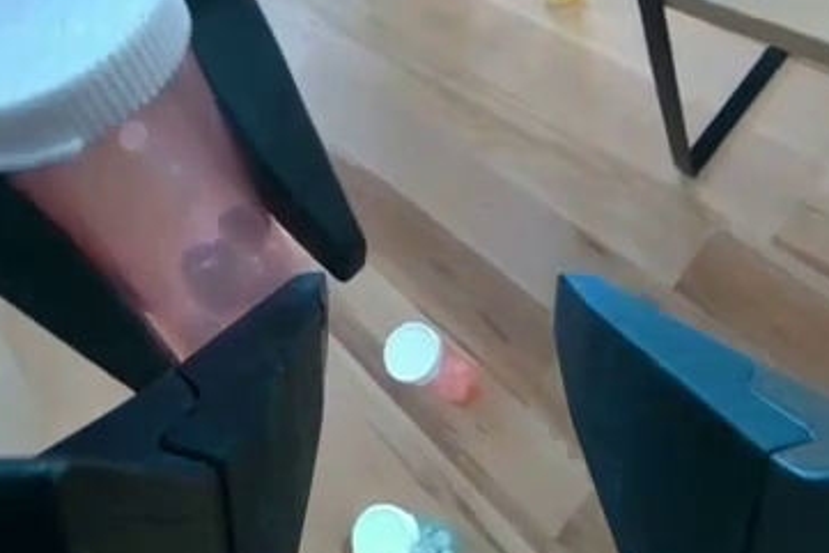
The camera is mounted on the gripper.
### Horizontal and vertical move so the jaws point at the pink medicine bottle at pixel 51,79?
4.6 cm to the left and 3.8 cm up to line up with the pink medicine bottle at pixel 51,79.

